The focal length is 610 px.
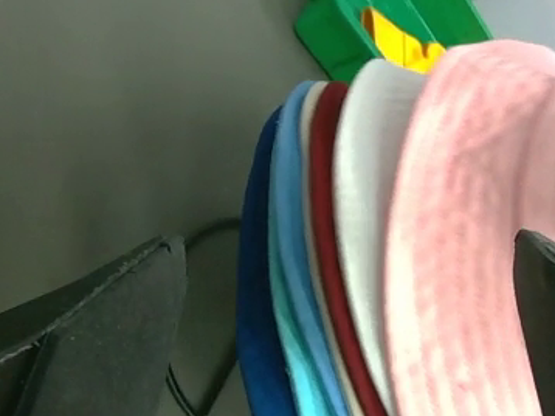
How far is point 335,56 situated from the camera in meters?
0.519

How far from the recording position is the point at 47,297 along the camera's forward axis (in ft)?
0.351

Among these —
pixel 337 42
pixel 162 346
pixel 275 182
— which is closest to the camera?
pixel 162 346

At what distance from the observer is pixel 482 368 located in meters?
0.218

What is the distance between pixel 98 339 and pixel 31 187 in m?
0.250

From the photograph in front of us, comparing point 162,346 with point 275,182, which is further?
point 275,182

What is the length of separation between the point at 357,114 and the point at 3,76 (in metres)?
0.201

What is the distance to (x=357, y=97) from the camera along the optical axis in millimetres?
248

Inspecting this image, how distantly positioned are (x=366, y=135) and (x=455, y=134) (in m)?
0.036

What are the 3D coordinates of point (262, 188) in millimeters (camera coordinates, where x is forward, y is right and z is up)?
(272, -6, 9)

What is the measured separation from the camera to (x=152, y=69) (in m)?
0.405

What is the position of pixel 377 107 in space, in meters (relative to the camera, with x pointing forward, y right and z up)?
(0.248, 0.042, 0.042)

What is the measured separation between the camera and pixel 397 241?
0.728ft

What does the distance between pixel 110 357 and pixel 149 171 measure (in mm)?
285

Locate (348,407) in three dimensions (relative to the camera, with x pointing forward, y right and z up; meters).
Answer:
(0.220, 0.026, -0.071)

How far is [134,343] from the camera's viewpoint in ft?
0.393

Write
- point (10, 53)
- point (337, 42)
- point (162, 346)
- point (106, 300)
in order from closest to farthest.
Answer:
point (106, 300)
point (162, 346)
point (10, 53)
point (337, 42)

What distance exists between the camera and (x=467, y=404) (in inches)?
8.57

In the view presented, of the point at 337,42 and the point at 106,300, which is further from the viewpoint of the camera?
the point at 337,42

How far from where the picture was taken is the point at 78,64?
366 millimetres

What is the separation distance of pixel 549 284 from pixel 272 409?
13.9cm

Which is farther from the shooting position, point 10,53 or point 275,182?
point 10,53

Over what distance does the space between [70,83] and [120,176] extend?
2.38 inches
